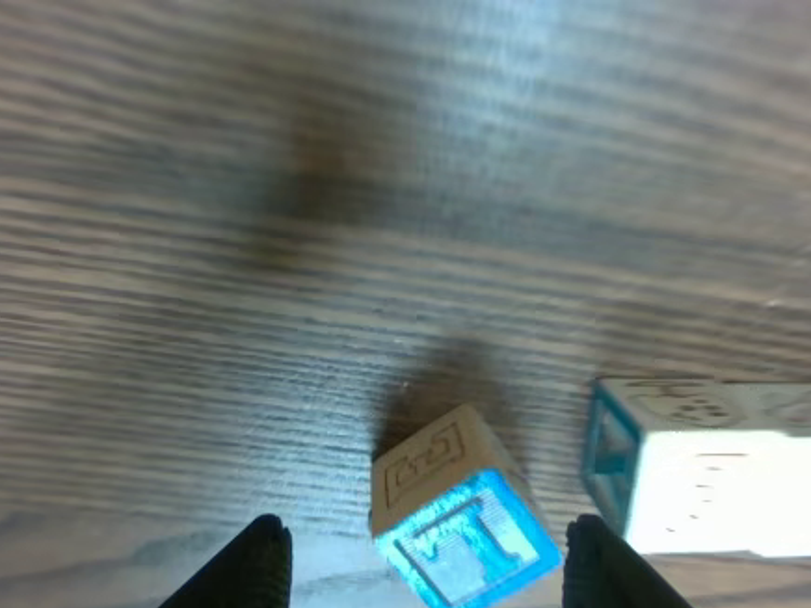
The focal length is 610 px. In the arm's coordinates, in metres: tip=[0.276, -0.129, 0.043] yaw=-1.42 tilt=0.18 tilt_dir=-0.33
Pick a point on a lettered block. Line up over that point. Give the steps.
Lettered block: at (464, 540)
Spot straight below the gripper: (397, 410)
Gap right in the picture: about 0.012 m
Gap up in the picture: about -0.015 m
Picture right, in the arm's axes = (cos(yaw), sin(yaw)) = (cos(-1.42), sin(-1.42)) = (0.150, -0.989)
Picture up, in the arm's axes = (-sin(yaw), cos(yaw)) = (0.989, 0.150)
Move = gap right * picture right + gap up * picture up = 0.012 * (0.150, -0.989) + (-0.015) * (0.989, 0.150) = (-0.013, -0.014) m
Goal = tip + move = (0.276, -0.129) + (-0.013, -0.014) = (0.263, -0.143) m
Length of the move = sqrt((-0.013)^2 + (-0.014)^2) = 0.019 m
Lined up to begin with (within 0.02 m)? 0.019 < 0.02, so yes
